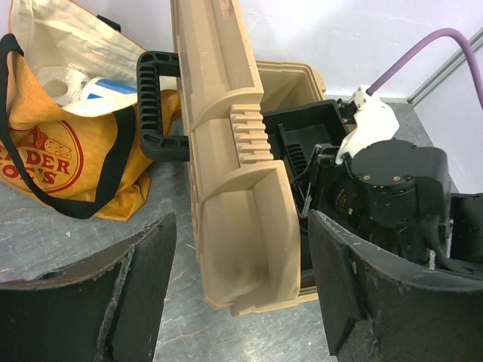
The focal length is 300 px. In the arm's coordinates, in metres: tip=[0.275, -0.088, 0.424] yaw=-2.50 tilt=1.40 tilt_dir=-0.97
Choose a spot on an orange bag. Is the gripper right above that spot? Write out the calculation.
Orange bag: pixel (68, 158)
Going straight down, the gripper lands at: (233, 234)
Gap right in the picture ≈ -0.198 m
Gap up in the picture ≈ 0.194 m
Picture right, in the arm's axes = (cos(yaw), sin(yaw)) = (cos(-2.50), sin(-2.50)) = (-0.801, -0.598)
Picture up, in the arm's axes = (-sin(yaw), cos(yaw)) = (0.598, -0.801)
Move = gap right × picture right + gap up × picture up = -0.198 × (-0.801, -0.598) + 0.194 × (0.598, -0.801) = (0.275, -0.037) m
Goal = tip + move = (0.275, -0.088) + (0.275, -0.037) = (0.550, -0.125) m
Length of the move = √(0.275² + (-0.037)²) = 0.277 m
Lined up (within 0.02 m)? 0.277 ≥ 0.02, so no
